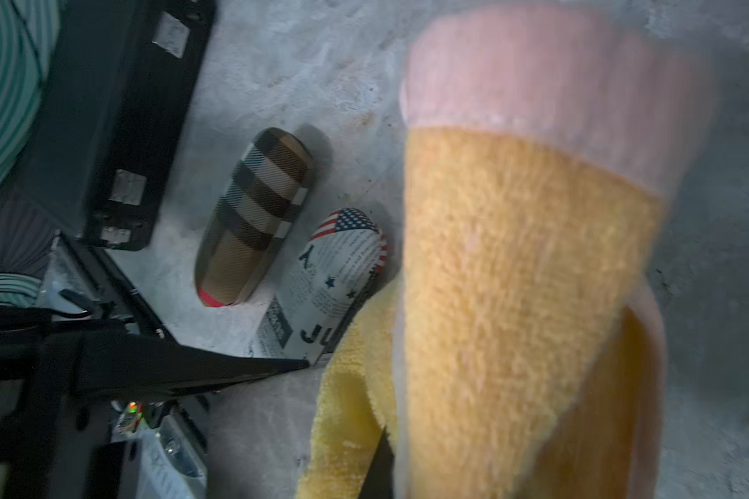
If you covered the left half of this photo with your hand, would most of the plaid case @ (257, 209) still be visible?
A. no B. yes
A
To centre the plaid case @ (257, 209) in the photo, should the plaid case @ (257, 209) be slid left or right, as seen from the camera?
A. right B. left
A
